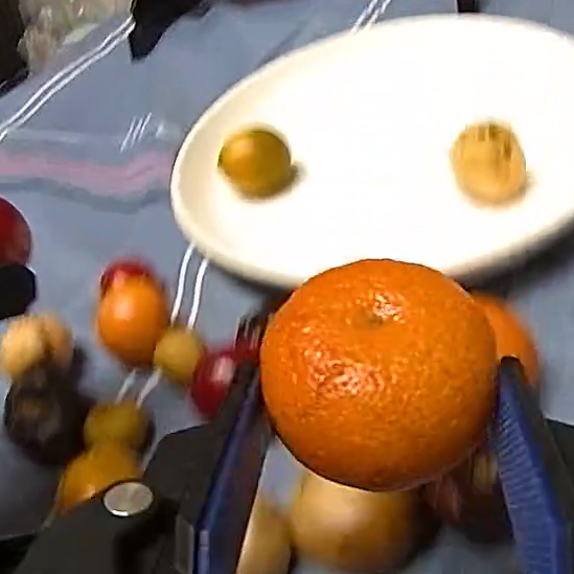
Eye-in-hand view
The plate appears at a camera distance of 17.2 inches.
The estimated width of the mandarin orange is 1.6 inches.
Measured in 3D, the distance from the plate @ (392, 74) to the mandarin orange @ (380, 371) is 14.0 inches.
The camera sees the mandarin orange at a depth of 4.0 inches.
